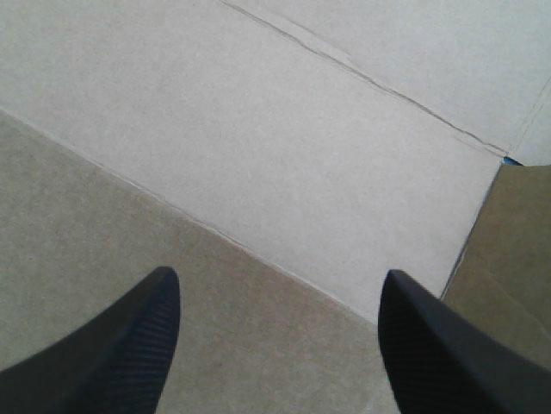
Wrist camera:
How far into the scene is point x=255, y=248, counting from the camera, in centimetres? 22.2 cm
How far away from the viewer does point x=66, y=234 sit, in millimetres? 226 mm
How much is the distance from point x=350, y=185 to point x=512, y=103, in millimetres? 87 mm
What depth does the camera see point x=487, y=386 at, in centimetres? 6.6 cm
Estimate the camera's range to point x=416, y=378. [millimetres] 98 mm
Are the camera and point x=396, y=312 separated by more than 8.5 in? no
